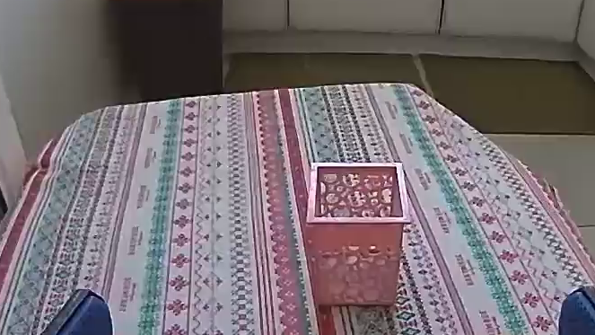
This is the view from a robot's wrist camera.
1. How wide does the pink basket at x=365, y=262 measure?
7.5 cm
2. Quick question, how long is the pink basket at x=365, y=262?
11.9 cm
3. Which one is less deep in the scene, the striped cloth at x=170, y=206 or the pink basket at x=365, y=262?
the pink basket
